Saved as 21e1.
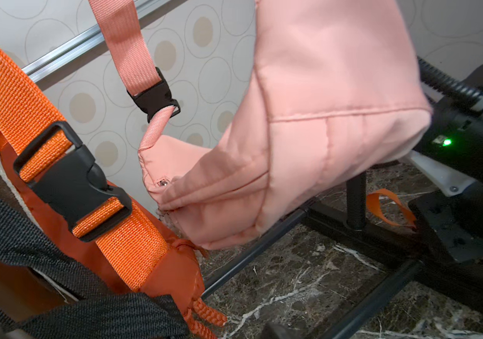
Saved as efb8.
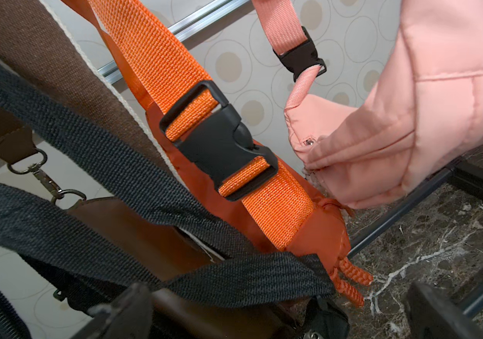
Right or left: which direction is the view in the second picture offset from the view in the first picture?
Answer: Left
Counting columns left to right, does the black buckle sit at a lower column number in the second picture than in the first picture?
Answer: No
